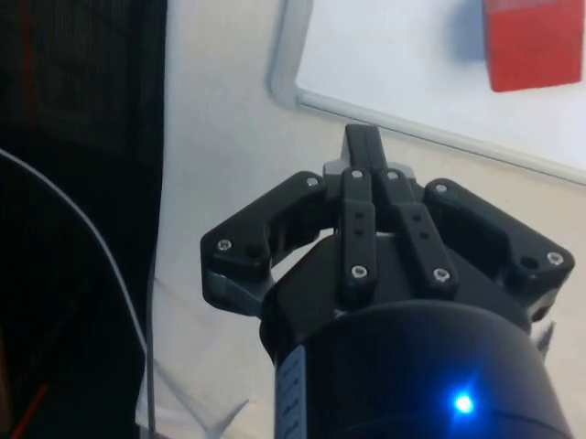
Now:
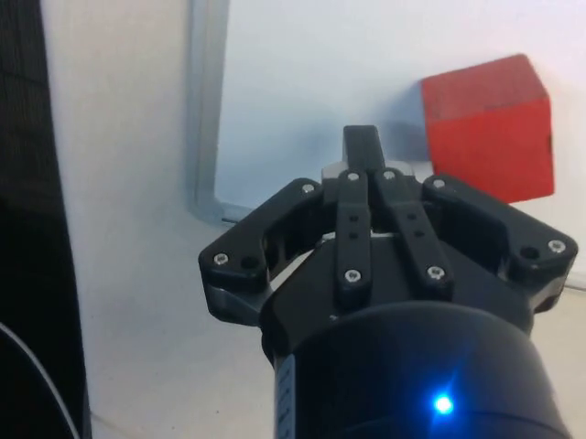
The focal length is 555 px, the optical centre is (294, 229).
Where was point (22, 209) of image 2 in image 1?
[58, 136]
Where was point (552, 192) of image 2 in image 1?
[580, 80]
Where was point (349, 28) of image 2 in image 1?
out of view
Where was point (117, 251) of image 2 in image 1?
[203, 129]
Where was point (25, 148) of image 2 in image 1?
[67, 76]
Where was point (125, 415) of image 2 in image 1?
[183, 286]
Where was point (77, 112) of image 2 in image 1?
out of view
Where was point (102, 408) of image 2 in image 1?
[163, 277]
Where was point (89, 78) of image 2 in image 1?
out of view
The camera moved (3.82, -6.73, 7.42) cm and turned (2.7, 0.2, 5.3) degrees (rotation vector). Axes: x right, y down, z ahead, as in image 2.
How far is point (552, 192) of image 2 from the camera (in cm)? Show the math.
Match in image 1: (580, 80)
Lens distortion: small
Without the rotation = (580, 80) rotated by (-2.7, -0.2, -5.3) degrees = (560, 83)
Parallax in y = 83 - 192 = -109 px
Pixels from centre = 83 - 229 = -146 px
Depth = (focal length * move down - pixels from centre * move ahead) / parallax = (555 * (-6.73) - (-146) * 7.42) / (-109) = (-3735.15 - (-1083.32)) / (-109) = -2651.83 / (-109) = 24.3 cm
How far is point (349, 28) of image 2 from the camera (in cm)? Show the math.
Match in image 1: out of view, so can't triangulate
Estimated depth ~ 26.9 cm
